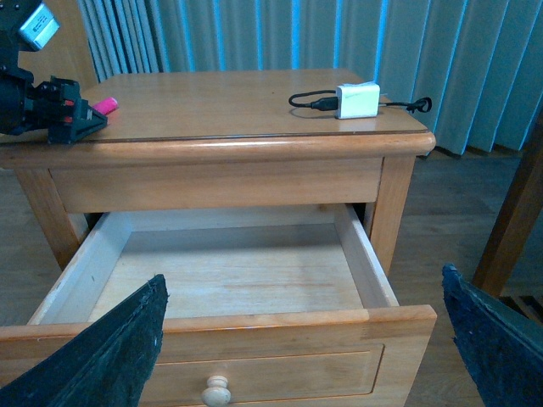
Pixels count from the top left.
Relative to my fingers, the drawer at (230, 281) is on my left.
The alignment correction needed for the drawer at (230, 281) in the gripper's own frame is 6.5 centimetres left and 24.5 centimetres down.
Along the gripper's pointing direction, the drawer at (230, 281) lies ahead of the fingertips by 27.0 centimetres.
